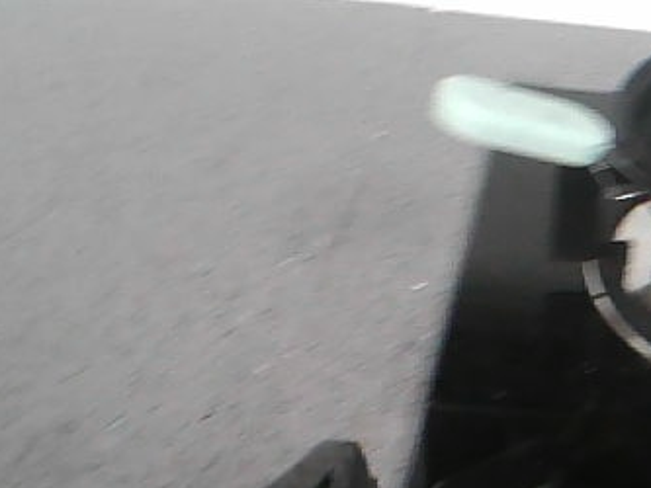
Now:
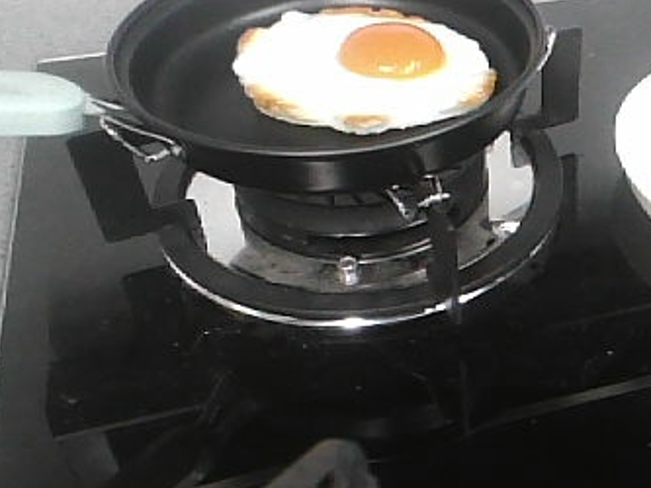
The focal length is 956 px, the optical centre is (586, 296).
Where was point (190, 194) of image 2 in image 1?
[622, 235]
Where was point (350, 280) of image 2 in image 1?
out of view
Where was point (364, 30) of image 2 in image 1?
out of view
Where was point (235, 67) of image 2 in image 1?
out of view
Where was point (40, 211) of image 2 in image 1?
[491, 214]
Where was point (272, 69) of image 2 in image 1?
out of view
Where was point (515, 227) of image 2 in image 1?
out of view
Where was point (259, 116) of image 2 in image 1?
out of view
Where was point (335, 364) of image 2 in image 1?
out of view
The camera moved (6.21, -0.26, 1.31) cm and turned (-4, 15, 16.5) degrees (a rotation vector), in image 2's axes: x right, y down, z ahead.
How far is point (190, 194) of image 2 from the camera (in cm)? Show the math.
In image 1: (622, 235)
Lens distortion: small
Corrected for the turn = (622, 235) rotated by (4, -15, -16.5) degrees = (341, 194)
Parallax in x = 341 - 190 = 151 px
Pixels from centre = 341 - 586 = -245 px
Depth = (focal length * move right - pixels from centre * move ahead) / parallax = (956 * 6.21 - (-245) * 1.31) / 151 = (5936.76 - (-320.95)) / 151 = 6257.71 / 151 = 41.4 cm
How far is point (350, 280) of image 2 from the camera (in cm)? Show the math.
In image 1: out of view, so can't triangulate
Depth: about 38.2 cm
